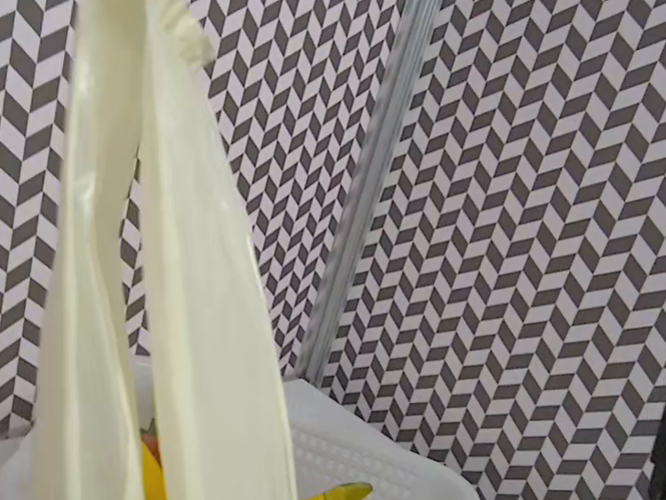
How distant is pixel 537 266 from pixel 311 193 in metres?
0.277

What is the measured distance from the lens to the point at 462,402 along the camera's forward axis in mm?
898

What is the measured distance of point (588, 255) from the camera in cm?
81.8

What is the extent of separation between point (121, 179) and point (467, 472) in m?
0.858

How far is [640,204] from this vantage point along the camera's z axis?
79.0cm

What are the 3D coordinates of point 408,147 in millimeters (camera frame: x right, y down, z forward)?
(92, -122, 940)

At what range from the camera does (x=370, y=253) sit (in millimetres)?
972

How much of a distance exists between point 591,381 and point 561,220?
6.73 inches

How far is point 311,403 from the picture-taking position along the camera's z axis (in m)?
0.890

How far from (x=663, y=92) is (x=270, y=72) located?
1.309 feet

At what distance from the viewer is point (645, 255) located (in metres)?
0.786

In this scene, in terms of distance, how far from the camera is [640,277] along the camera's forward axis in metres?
0.789

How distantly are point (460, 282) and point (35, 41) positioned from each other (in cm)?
57.3

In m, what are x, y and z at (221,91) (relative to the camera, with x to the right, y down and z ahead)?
(-0.121, -0.156, 0.726)

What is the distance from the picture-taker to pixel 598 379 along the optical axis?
81.1cm

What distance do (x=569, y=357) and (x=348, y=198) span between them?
0.329m

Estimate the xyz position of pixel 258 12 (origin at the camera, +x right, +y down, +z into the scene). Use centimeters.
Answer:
(-8.1, -23.2, 73.0)

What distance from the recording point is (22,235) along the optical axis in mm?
598
